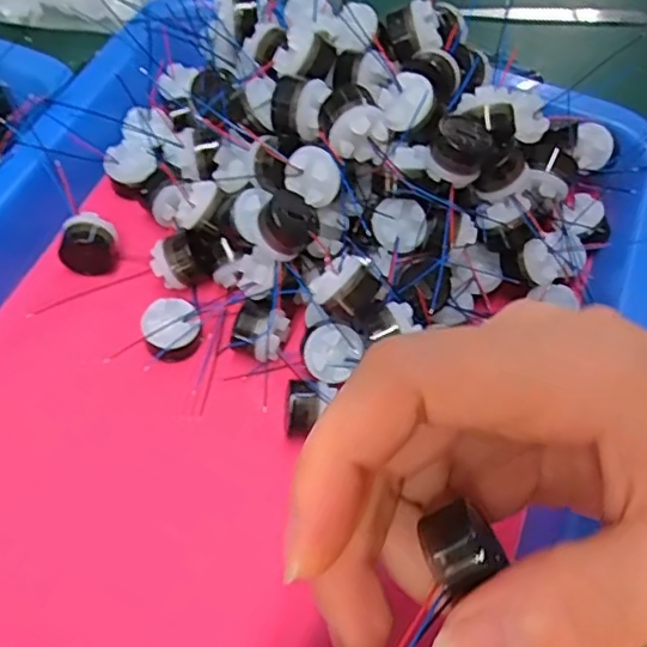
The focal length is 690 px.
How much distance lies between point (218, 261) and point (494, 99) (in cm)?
12.3

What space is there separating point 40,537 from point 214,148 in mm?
160

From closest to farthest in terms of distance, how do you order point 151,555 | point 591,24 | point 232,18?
point 151,555
point 232,18
point 591,24

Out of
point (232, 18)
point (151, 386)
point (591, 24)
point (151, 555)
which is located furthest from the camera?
point (591, 24)

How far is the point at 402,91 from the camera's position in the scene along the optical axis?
254 millimetres

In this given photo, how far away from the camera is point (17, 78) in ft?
1.034

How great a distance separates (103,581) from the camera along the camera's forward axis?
231 millimetres

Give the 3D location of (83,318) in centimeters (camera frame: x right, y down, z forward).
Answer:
(-9.7, -0.2, 28.0)

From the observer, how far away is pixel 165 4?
341 millimetres

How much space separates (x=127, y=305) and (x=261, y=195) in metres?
0.072

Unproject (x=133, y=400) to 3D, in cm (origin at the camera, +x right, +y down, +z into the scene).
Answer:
(-7.3, 2.9, 26.5)

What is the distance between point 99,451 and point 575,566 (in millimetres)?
188

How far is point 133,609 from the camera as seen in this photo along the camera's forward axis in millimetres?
226

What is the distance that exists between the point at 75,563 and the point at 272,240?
0.427 feet

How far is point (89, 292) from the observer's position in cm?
28.5

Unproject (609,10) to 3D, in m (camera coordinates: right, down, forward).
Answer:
(0.164, -0.179, 0.400)

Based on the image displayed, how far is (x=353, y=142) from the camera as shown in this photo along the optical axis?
0.241 metres

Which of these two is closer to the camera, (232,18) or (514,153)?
(514,153)

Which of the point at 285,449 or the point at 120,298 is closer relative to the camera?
the point at 285,449

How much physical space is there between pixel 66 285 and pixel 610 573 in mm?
236

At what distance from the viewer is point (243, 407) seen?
261mm

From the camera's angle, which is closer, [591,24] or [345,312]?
[345,312]

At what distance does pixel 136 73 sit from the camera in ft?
1.059
